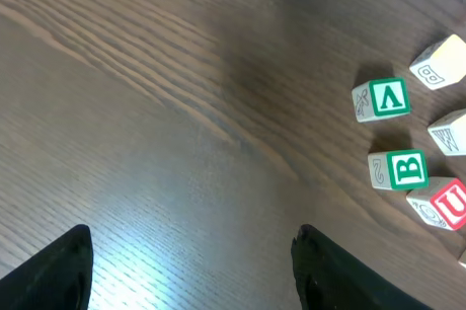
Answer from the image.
Compared with the jaws, the red-faced cube located at (x=445, y=204) is off to the right.
The camera's distance to the red-faced cube located at (x=445, y=204) comes out to 25.4cm.
